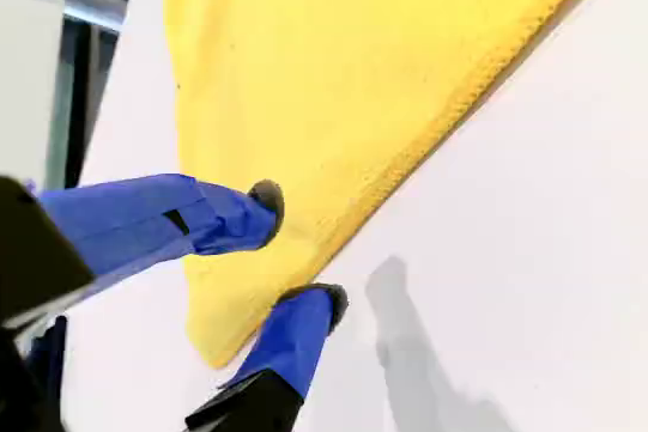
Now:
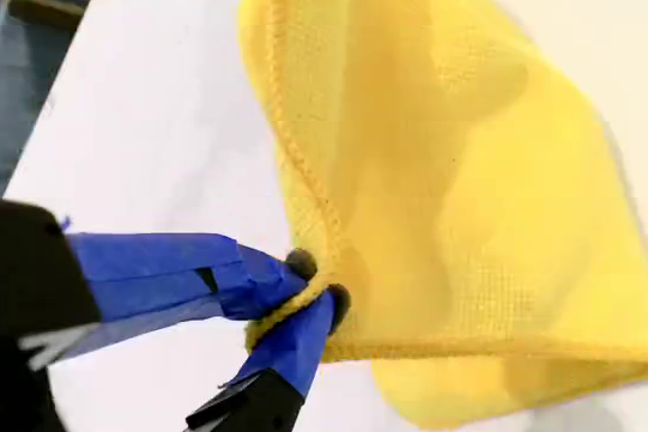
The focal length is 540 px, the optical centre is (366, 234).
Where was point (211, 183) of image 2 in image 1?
[145, 165]
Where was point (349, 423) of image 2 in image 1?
[183, 369]
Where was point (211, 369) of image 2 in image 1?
[121, 343]
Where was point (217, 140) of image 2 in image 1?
[151, 122]
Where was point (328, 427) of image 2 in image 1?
[173, 380]
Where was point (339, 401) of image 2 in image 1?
[181, 349]
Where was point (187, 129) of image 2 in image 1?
[139, 121]
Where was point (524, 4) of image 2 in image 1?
out of view
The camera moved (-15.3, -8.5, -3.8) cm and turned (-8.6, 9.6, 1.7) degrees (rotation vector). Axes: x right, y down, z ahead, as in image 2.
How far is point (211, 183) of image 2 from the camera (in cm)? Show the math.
In image 1: (145, 165)
Lens distortion: small
With the camera's turn undone = (145, 165) rotated by (8.6, -9.6, -1.7) degrees = (17, 79)
Shift in x = 17 - 211 = -194 px
Pixels from centre = 17 - 366 = -349 px
Depth = (focal length * move right - pixels from centre * move ahead) / shift = (540 * (-15.3) - (-349) * (-3.8)) / (-194) = (-8262 - 1326.2) / (-194) = -9588.2 / (-194) = 49.4 cm
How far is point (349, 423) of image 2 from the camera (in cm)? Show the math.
In image 1: (183, 369)
Lens distortion: small
With the camera's turn undone = (183, 369) rotated by (8.6, -9.6, -1.7) degrees = (85, 299)
Shift in x = 85 - 349 = -264 px
Pixels from centre = 85 - 366 = -281 px
Depth = (focal length * move right - pixels from centre * move ahead) / shift = (540 * (-15.3) - (-281) * (-3.8)) / (-264) = (-8262 - 1067.8) / (-264) = -9329.8 / (-264) = 35.3 cm
